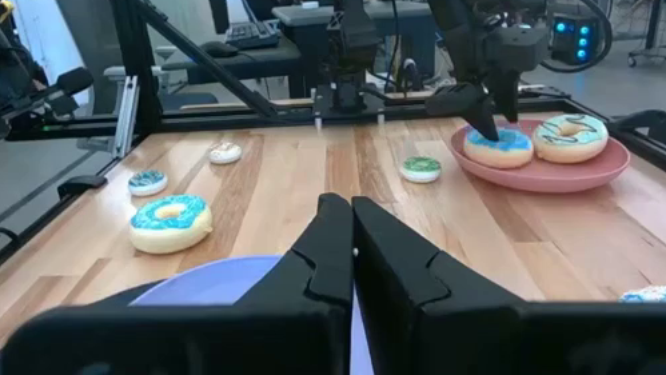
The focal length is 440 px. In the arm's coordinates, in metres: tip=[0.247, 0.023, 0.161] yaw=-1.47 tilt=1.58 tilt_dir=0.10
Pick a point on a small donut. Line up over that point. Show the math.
Small donut: at (507, 154)
Going straight down, the gripper lands: below the image
Gap right in the image ≈ 0.216 m
Gap up in the image ≈ 0.363 m
Image right, in the arm's axes = (cos(yaw), sin(yaw)) = (cos(-1.47), sin(-1.47)) = (0.101, -0.995)
Image up, in the arm's axes = (-sin(yaw), cos(yaw)) = (0.995, 0.101)
Move = gap right × image right + gap up × image up = 0.216 × (0.101, -0.995) + 0.363 × (0.995, 0.101) = (0.383, -0.178) m
Goal = tip + move = (0.247, 0.023) + (0.383, -0.178) = (0.630, -0.155) m
Distance to move = √(0.383² + (-0.178)²) = 0.422 m
Lined up already (within 0.02 m)? 0.422 ≥ 0.02, so no
